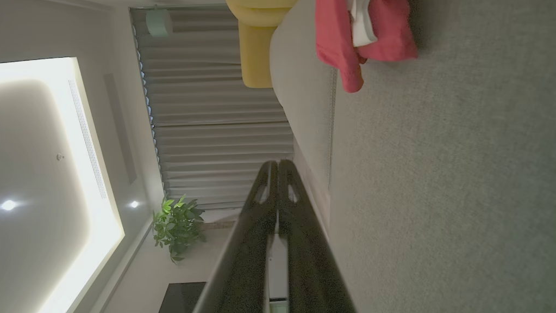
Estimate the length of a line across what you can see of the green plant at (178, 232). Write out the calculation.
Physical size ≈ 75.2 cm
Edge pixels: (175, 200), (181, 259)
Size in the image = √((181 − 175)² + (259 − 200)²) = 59 px
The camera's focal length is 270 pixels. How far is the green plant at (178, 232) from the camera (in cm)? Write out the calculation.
Depth = focal length × physical size / size in the image = 270 × 75.2 / 59 = 344.1 cm
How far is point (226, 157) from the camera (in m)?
4.041
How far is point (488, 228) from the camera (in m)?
0.134
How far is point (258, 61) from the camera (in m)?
2.732
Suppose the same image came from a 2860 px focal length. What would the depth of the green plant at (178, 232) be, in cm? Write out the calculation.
Depth = focal length × physical size / size in the image = 2860 × 75.2 / 59 = 3645.3 cm
